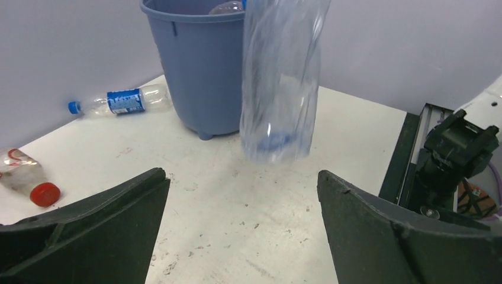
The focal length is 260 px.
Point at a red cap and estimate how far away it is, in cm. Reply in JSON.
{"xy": [46, 192], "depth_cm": 44.0}
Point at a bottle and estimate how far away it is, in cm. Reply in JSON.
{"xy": [147, 99], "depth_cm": 65.0}
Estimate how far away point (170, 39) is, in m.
0.41
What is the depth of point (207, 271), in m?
0.37
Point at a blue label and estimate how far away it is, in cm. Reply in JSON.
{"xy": [124, 100], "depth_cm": 62.3}
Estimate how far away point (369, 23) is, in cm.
65.8
